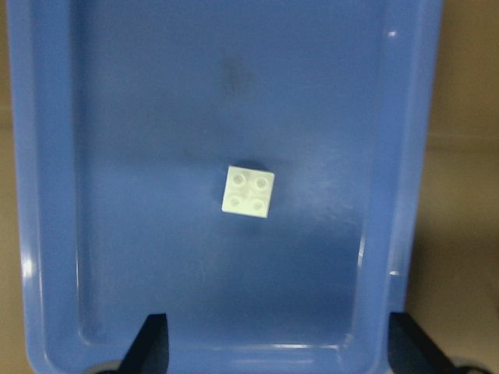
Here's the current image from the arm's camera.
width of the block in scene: 0.03 m.
